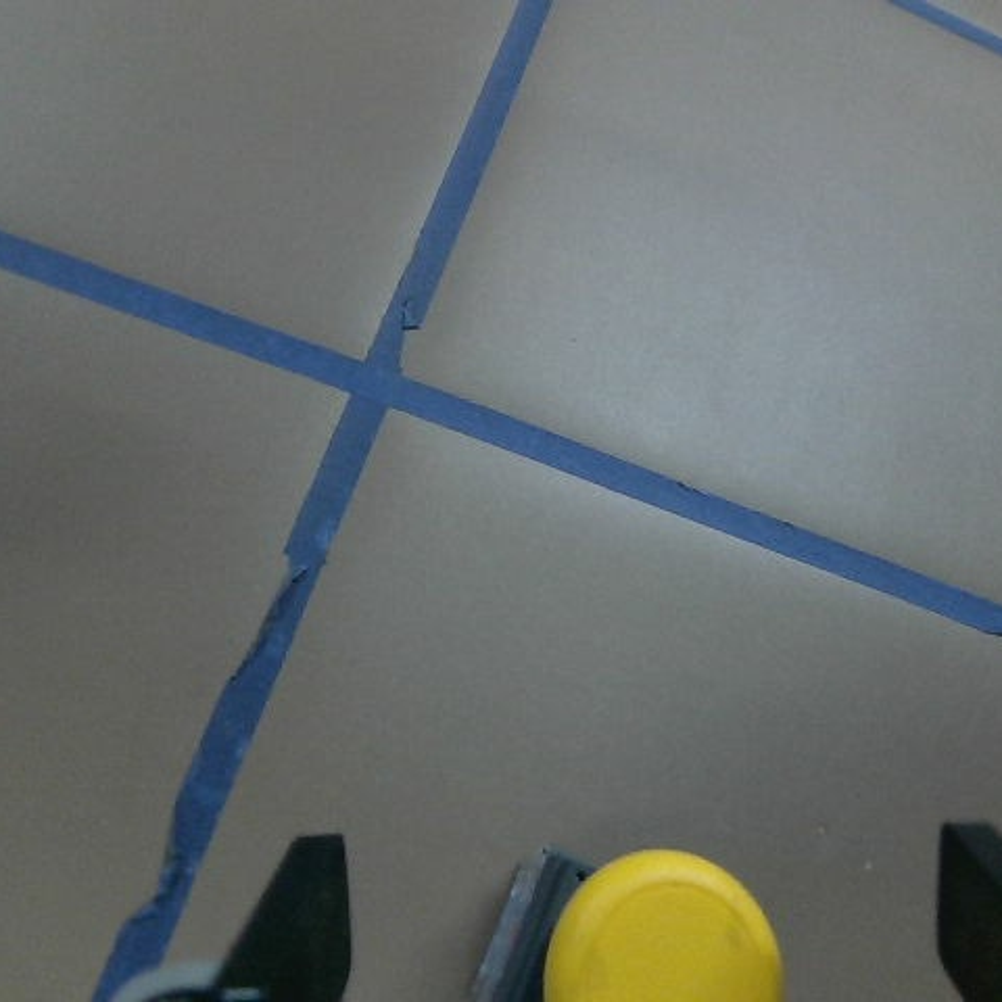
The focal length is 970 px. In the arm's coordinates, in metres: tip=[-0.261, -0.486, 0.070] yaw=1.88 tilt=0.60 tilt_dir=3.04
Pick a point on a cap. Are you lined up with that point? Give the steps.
Cap: pixel (646, 923)
Spot straight below the gripper: (635, 850)
Error right in the picture ≈ -0.001 m
Error up in the picture ≈ -0.011 m
Picture right, in the arm's axes = (cos(yaw), sin(yaw)) = (cos(1.88), sin(1.88)) = (-0.304, 0.953)
Picture up, in the arm's axes = (-sin(yaw), cos(yaw)) = (-0.953, -0.304)
Move = error right × picture right + error up × picture up = -0.001 × (-0.304, 0.953) + (-0.011) × (-0.953, -0.304) = (0.011, 0.002) m
New position = tip + move = (-0.261, -0.486) + (0.011, 0.002) = (-0.250, -0.484) m
Length of the move = √(0.011² + 0.002²) = 0.011 m
Lined up (within 0.02 m)? 0.011 < 0.02, so yes
